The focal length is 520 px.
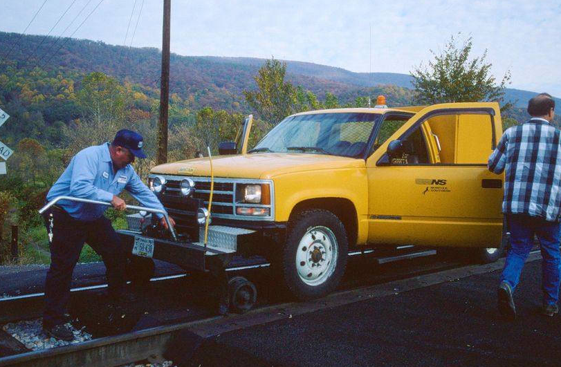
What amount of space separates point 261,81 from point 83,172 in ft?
123

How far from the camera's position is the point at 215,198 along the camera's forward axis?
17.1ft

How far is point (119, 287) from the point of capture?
5362 millimetres

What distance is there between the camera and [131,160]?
483 cm

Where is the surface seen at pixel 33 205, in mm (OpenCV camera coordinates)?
(-15055, 1350, 31529)

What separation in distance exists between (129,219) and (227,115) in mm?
42307

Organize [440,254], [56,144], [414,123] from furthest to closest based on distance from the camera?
[56,144]
[440,254]
[414,123]

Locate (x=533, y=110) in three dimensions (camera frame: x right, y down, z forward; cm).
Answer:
(247, -71, 514)

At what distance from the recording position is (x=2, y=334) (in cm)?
450

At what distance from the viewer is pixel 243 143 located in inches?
259

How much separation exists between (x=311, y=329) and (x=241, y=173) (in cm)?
160

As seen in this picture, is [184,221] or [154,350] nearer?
[154,350]

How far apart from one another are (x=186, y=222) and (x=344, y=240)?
5.57 feet

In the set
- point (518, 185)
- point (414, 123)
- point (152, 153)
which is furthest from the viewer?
point (152, 153)

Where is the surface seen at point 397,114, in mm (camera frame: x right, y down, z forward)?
(1470, -869, 6611)

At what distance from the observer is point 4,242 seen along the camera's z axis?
1775 cm

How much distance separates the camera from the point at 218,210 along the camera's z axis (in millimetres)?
5193

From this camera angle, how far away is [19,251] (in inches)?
672

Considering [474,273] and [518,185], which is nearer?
[518,185]

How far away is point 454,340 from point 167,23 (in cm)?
1648

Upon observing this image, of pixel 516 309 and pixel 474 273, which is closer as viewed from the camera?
pixel 516 309

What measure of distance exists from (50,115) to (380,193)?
204ft

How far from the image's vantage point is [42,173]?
137ft
